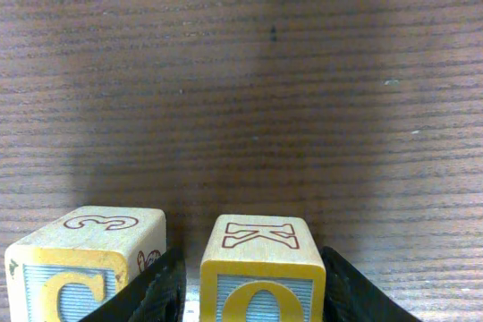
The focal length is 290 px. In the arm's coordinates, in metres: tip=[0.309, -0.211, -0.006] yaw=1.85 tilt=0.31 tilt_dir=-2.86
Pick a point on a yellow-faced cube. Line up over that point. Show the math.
Yellow-faced cube: at (72, 263)
Where the gripper would land: (245, 264)
Offset right in the picture: about -0.041 m
Offset up in the picture: about 0.013 m
Picture right, in the arm's axes = (cos(yaw), sin(yaw)) = (cos(1.85), sin(1.85)) = (-0.276, 0.961)
Picture up, in the arm's axes = (-sin(yaw), cos(yaw)) = (-0.961, -0.276)
Move = offset right * picture right + offset up * picture up = -0.041 * (-0.276, 0.961) + 0.013 * (-0.961, -0.276) = (-0.001, -0.043) m
Target = tip + move = (0.309, -0.211) + (-0.001, -0.043) = (0.308, -0.254) m
Distance to move = sqrt((-0.001)^2 + (-0.043)^2) = 0.043 m
Lined up already (within 0.02 m)? 0.043 >= 0.02, so no
